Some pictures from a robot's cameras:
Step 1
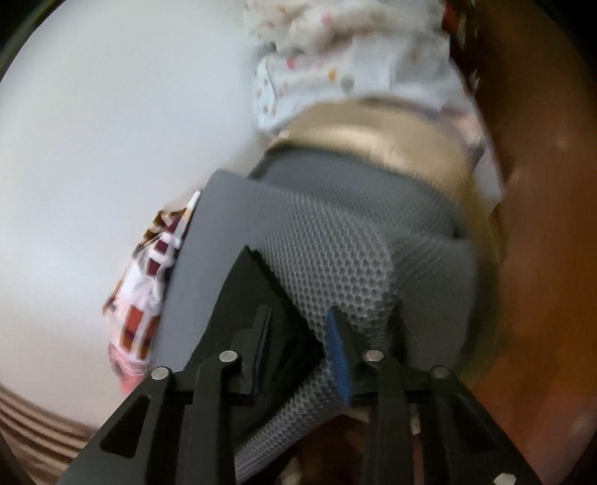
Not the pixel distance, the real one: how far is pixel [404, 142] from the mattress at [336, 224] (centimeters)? 16.5
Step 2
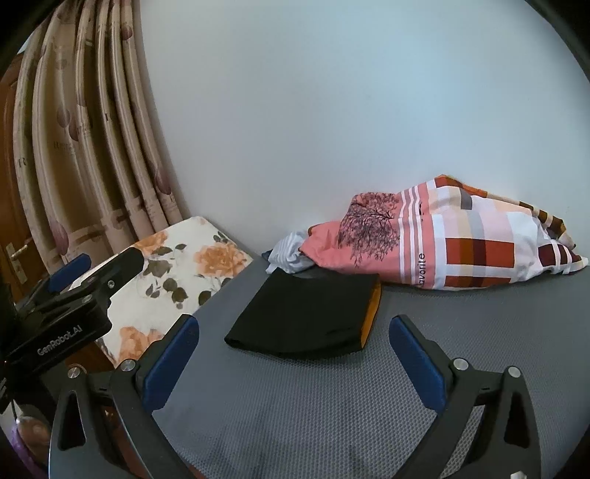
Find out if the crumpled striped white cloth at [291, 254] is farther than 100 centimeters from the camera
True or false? False
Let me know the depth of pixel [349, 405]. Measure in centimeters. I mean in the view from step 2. 26.7
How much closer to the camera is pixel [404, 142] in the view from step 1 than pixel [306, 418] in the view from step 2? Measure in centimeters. 3.9
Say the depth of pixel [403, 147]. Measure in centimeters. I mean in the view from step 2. 46.9
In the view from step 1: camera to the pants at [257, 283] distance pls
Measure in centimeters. 17.2
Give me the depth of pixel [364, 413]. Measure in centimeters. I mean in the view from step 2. 24.7
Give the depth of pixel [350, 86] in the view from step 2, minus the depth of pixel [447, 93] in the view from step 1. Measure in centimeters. 20.7
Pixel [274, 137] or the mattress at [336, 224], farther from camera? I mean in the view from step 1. pixel [274, 137]
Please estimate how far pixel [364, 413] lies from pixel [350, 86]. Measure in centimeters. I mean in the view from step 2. 66.8
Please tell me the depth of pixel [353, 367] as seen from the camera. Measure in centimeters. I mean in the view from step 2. 32.5
